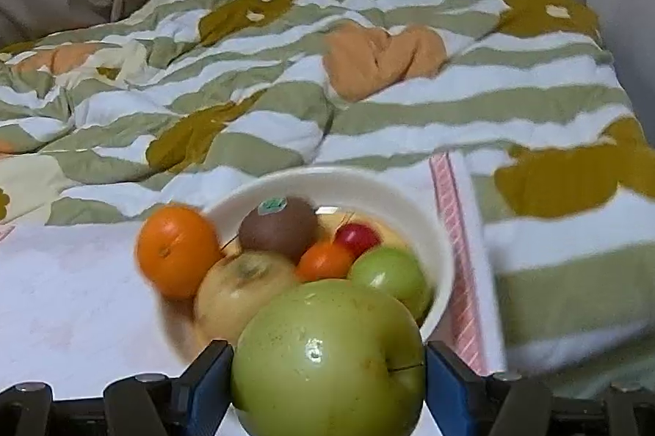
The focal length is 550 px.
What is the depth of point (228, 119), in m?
0.87
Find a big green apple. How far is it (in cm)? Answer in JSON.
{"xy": [328, 373], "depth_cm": 11.4}
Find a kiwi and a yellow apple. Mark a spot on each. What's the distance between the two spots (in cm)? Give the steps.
Kiwi: pixel (277, 226), depth ~ 37.1 cm
Yellow apple: pixel (242, 288), depth ~ 30.7 cm
Difference in the image plane ~ 3.8 cm
Depth difference = 37.1 - 30.7 = 6.4 cm
Total distance = sqrt(difference in the image plane**2 + depth difference**2) = sqrt(3.8**2 + 6.4**2) = 7.4 cm
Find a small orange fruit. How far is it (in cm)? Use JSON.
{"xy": [325, 261], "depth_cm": 34.8}
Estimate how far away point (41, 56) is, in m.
1.12
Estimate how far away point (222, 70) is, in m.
1.01
